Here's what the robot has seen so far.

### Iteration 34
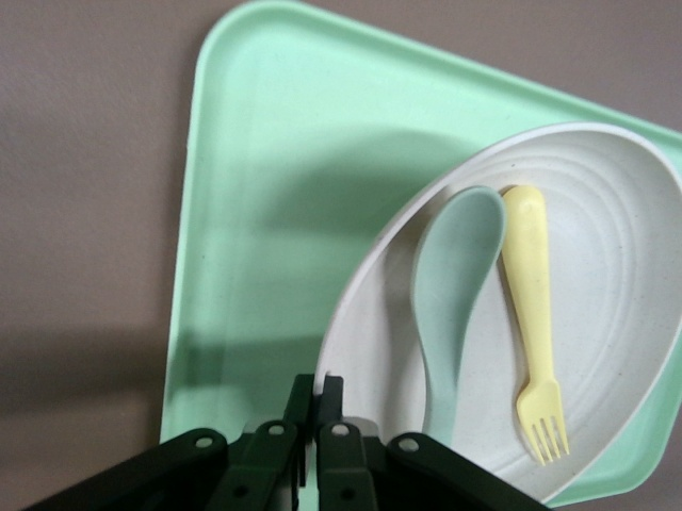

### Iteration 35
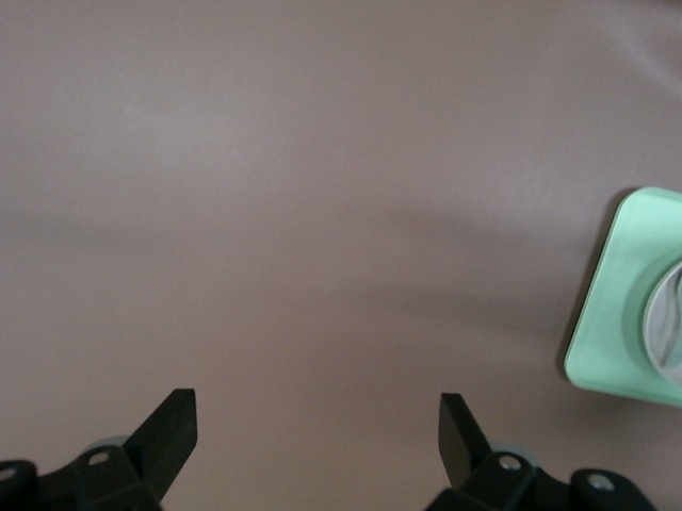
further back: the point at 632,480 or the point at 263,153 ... point at 632,480
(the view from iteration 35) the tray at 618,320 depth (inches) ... 21.0
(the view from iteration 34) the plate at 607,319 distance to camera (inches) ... 8.6
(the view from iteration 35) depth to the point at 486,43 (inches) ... 18.4
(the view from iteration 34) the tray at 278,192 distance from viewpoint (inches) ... 7.1
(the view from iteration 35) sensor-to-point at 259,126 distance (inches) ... 18.7
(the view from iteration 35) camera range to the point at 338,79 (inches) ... 18.5
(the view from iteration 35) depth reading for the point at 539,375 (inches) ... 21.6
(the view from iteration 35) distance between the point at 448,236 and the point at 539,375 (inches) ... 9.0
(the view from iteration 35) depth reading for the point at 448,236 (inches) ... 20.0
